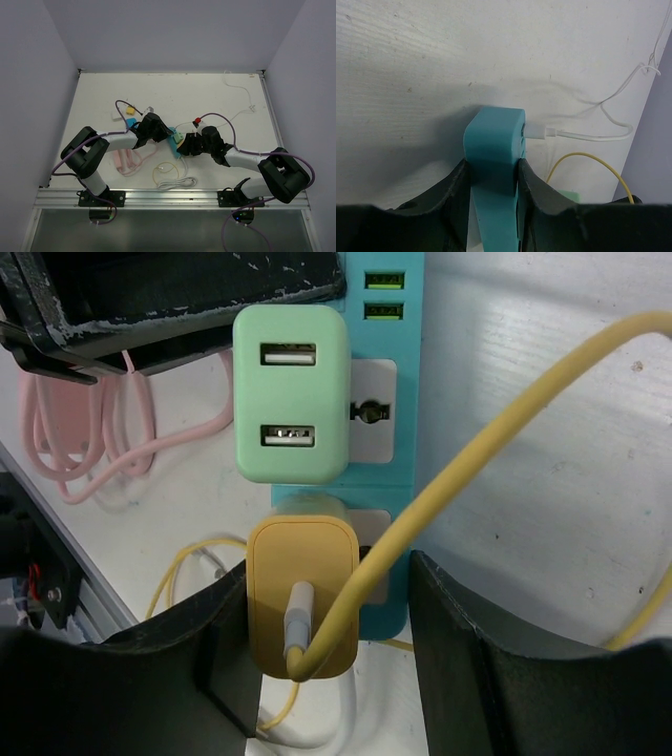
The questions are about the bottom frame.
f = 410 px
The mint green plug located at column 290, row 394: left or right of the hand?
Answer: left
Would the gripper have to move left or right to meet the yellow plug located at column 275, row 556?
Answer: left
